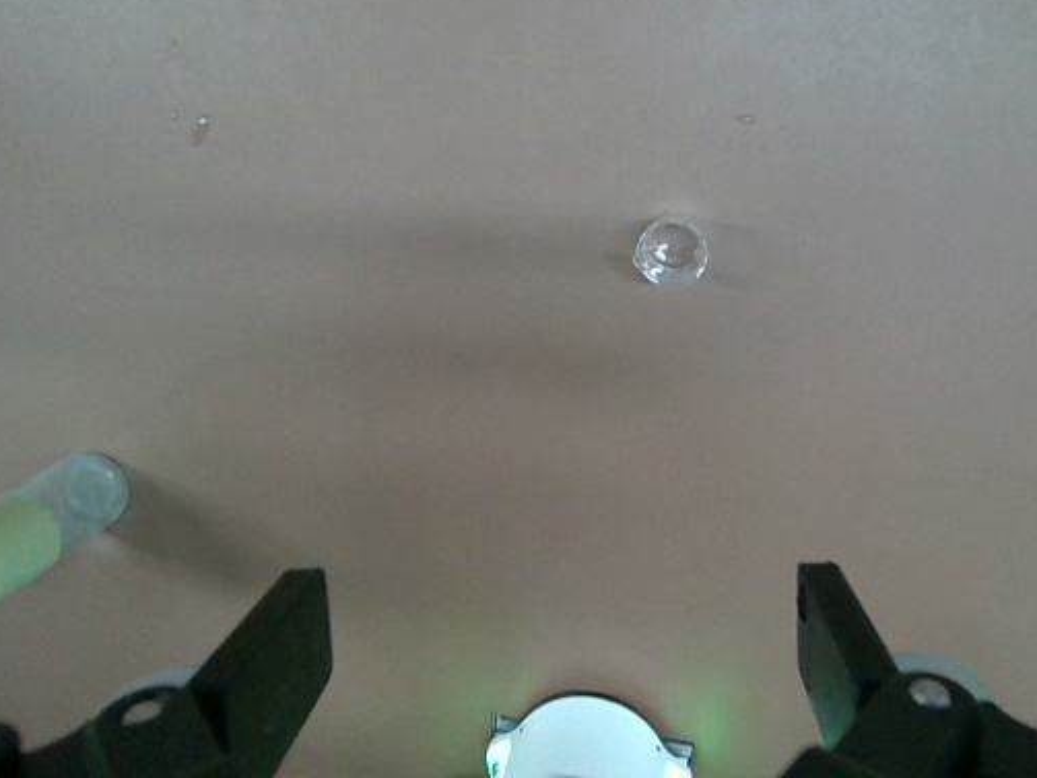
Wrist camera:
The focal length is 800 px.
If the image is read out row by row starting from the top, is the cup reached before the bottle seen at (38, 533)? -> Yes
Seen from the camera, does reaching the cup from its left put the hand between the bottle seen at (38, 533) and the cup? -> Yes
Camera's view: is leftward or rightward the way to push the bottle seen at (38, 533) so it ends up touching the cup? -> Rightward
